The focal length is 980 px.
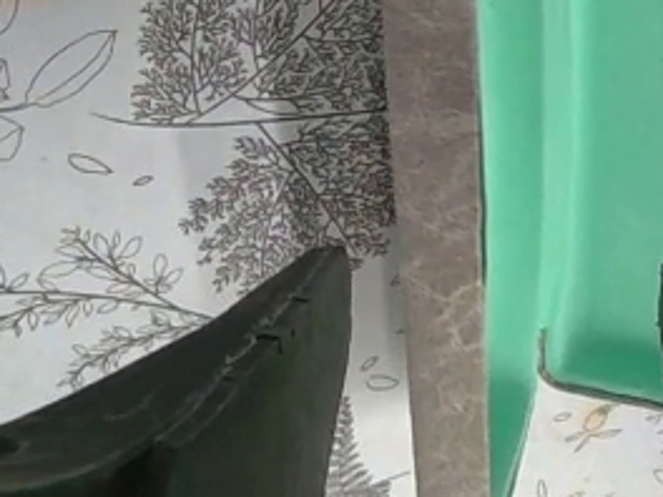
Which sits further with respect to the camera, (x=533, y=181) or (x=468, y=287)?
(x=533, y=181)

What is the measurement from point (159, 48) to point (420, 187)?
63 millimetres

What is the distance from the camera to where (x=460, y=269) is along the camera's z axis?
181 mm

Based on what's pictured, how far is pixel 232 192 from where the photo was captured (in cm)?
22.1

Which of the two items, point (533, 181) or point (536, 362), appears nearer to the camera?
point (533, 181)

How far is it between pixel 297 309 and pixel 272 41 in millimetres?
104

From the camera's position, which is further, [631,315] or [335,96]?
[631,315]

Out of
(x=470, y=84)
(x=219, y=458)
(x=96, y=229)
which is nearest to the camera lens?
(x=219, y=458)

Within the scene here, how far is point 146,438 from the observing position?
0.081 meters

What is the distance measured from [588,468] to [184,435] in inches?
10.18

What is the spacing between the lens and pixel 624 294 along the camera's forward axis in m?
0.259

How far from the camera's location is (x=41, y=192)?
205 mm

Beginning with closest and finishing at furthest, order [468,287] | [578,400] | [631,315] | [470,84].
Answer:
[470,84]
[468,287]
[631,315]
[578,400]

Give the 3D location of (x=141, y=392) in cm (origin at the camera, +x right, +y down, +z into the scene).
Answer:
(-1.6, 1.3, 9.4)

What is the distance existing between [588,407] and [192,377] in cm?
22.9

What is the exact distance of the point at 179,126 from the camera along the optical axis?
0.687ft

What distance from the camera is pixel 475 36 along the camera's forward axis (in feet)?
0.514

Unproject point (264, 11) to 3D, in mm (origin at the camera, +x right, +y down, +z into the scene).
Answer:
(-14, -49, 205)

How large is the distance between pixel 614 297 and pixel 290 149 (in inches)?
3.96

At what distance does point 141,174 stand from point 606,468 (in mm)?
190

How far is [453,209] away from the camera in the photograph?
0.175m

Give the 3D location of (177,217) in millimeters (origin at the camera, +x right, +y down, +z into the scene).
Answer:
(-32, -7, 219)

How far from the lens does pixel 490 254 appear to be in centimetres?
18.4
